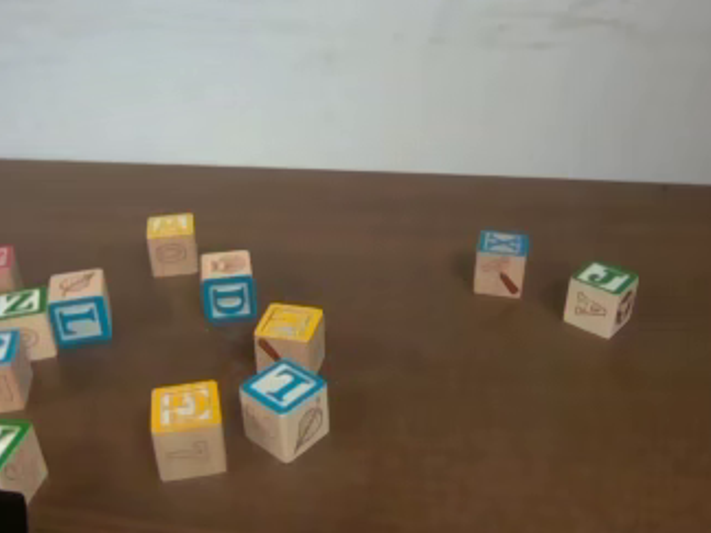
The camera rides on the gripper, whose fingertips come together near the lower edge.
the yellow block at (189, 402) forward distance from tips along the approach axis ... 7.9 inches
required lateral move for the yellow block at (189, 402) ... Left
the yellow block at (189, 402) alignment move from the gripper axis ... Left by 3.0 inches and down by 5.2 inches
